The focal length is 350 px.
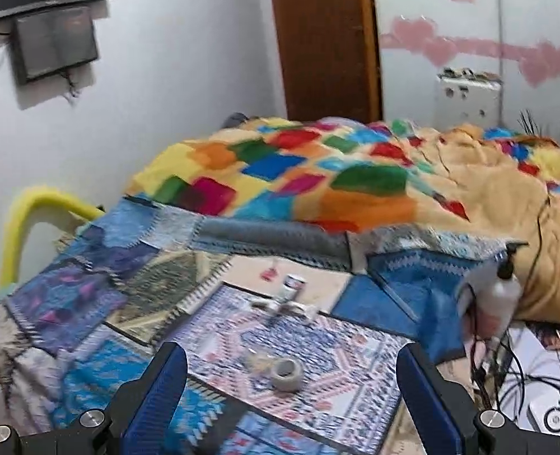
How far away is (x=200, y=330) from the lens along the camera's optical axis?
1.550 feet

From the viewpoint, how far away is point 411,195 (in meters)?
0.631

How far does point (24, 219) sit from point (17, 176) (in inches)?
6.97

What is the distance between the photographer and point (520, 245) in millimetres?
403

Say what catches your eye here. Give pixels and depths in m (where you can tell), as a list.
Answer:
- small tube (293, 286): 0.510 m
- tape roll (288, 374): 0.378 m
- white pump bottle (503, 292): 0.420 m
- clear wrapper (258, 363)
- wardrobe (484, 3): 1.454 m
- colourful blanket (383, 177): 0.667 m

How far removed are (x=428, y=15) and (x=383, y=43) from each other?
1.140 ft

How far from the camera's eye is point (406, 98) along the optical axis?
6.459ft

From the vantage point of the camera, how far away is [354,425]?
0.313 meters

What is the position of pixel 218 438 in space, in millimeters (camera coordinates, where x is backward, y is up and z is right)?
(-321, -227, -69)

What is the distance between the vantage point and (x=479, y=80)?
145.9 cm

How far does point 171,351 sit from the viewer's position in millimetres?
102

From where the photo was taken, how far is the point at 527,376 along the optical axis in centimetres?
38.0

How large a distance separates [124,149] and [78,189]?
334 millimetres

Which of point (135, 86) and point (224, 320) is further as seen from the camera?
point (135, 86)

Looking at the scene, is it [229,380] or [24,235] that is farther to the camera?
[24,235]

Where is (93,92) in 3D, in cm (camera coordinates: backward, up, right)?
(-135.5, 64.7, -85.8)

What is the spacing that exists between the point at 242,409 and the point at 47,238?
1.295m

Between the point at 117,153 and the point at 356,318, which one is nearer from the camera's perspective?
the point at 356,318
